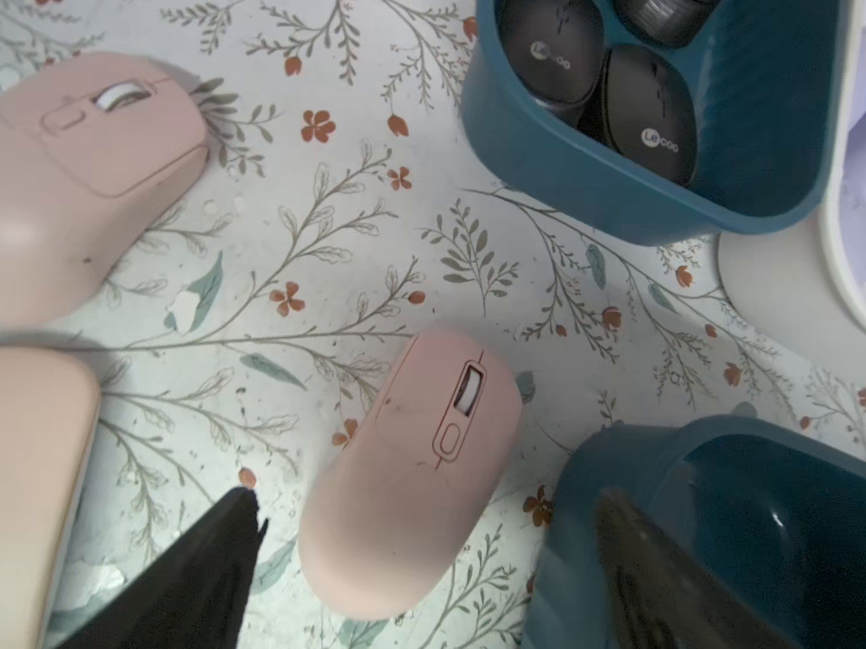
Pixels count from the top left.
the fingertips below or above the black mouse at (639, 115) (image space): below
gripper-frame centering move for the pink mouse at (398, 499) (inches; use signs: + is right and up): -0.4, -1.4
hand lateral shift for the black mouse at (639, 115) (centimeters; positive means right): 10.8
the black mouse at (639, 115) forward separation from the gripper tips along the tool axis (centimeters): 16.0
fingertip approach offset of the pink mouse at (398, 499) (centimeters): 3.1
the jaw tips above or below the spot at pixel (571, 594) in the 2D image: above
